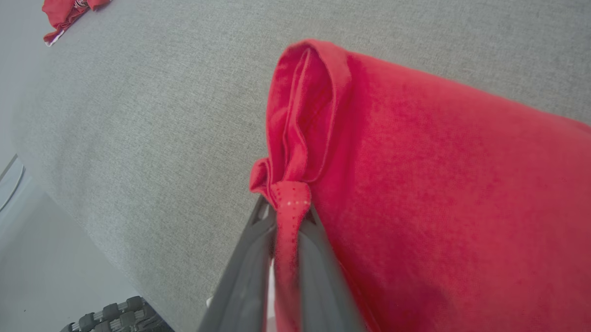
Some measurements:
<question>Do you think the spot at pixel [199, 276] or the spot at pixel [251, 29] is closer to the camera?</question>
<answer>the spot at pixel [199, 276]</answer>
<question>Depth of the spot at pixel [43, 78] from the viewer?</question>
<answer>32.3 centimetres</answer>
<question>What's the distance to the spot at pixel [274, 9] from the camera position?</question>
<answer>20.6 centimetres</answer>
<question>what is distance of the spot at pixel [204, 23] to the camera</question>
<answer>22.9 centimetres</answer>
